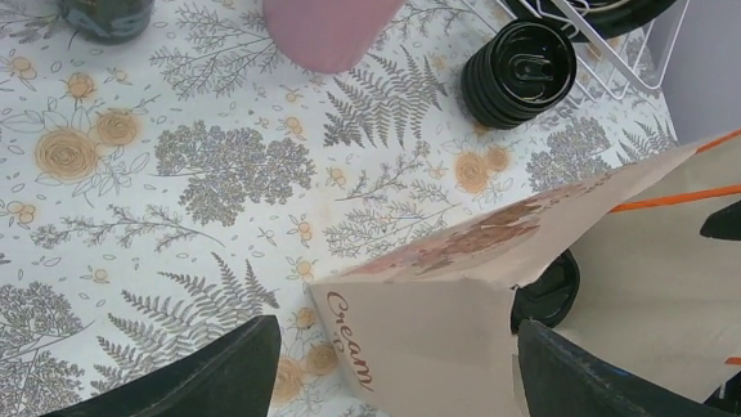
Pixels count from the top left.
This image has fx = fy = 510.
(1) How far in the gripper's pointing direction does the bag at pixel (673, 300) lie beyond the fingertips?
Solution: 0.131 m
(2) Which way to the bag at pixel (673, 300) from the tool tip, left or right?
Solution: right
